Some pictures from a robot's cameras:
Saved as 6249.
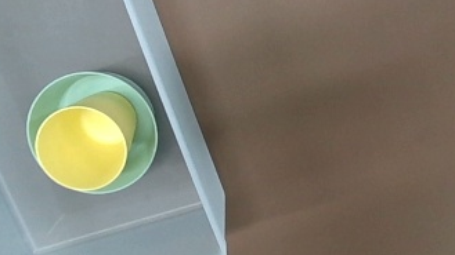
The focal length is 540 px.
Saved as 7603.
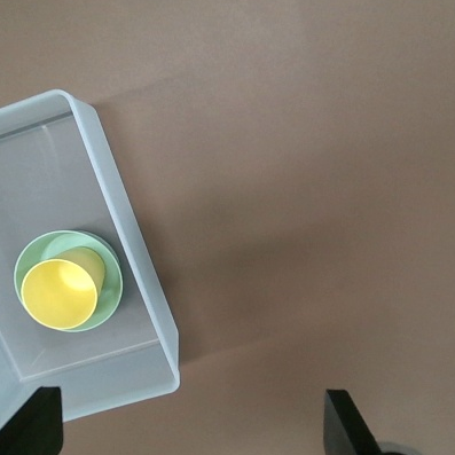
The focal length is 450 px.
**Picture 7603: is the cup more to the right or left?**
Left.

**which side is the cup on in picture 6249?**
Left.

